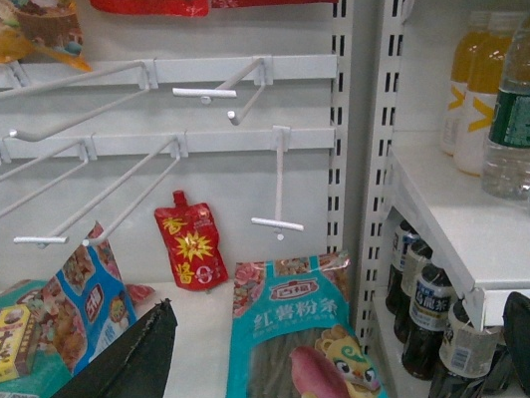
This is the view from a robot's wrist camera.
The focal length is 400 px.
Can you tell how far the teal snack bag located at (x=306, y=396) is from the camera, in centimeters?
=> 45.2
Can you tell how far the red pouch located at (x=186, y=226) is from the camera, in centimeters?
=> 65.2
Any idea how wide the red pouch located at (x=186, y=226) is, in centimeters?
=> 8.9
